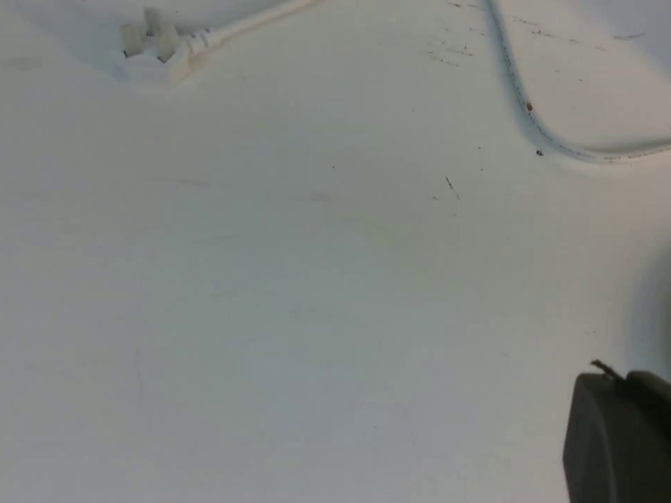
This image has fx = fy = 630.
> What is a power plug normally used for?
Connecting a device to electricity
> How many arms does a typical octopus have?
A typical octopus has eight arms.
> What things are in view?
There is a white plug with a cord, another pale cable, a marked white surface and part of a dark gripper.
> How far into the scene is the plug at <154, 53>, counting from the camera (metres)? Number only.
0.339
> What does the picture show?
A mostly bare, scuffed white surface is seen from above, with white cables near the top and a dark gripper part at the lower right.
